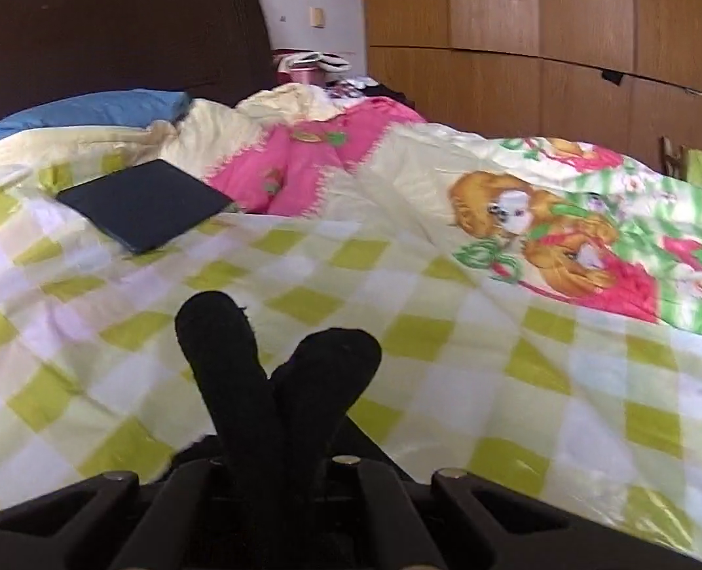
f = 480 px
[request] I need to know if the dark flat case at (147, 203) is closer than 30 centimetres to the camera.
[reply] no
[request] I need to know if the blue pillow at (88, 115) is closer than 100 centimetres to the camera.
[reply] yes
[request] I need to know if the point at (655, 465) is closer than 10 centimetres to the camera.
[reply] no
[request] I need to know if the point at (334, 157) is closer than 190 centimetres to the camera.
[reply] yes
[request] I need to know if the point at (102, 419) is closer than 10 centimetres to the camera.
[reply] no
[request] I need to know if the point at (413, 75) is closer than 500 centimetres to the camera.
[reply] yes
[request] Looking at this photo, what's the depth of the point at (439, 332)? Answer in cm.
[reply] 40.1
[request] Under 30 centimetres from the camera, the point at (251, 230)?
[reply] no
